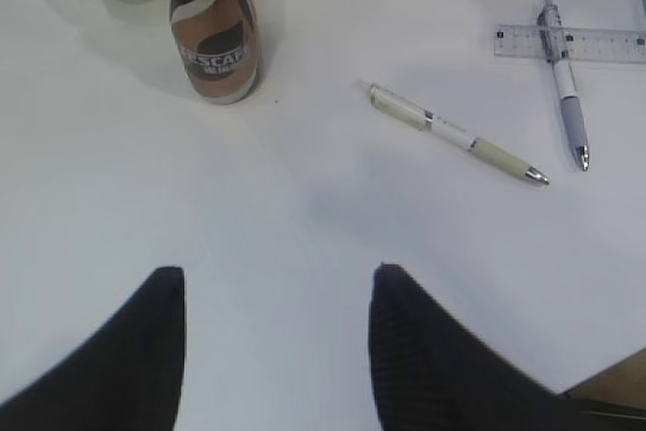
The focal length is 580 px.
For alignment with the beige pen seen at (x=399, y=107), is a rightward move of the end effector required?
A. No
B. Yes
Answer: B.
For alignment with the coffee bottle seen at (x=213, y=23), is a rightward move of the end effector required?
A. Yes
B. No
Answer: B.
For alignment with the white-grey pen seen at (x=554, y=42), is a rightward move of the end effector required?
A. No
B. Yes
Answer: B.
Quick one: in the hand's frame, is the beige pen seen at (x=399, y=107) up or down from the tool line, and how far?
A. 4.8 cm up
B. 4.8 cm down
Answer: B.
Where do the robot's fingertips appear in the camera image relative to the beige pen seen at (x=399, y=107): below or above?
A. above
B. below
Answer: B.
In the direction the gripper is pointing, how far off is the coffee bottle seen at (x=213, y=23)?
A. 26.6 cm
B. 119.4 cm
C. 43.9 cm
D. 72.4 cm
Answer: A.
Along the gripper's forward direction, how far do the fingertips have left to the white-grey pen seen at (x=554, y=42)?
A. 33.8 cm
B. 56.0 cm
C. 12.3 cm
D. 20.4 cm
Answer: A.
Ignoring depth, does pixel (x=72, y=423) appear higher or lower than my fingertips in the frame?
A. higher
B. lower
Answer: B.
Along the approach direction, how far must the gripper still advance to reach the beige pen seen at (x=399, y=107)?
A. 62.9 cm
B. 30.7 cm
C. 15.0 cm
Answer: B.
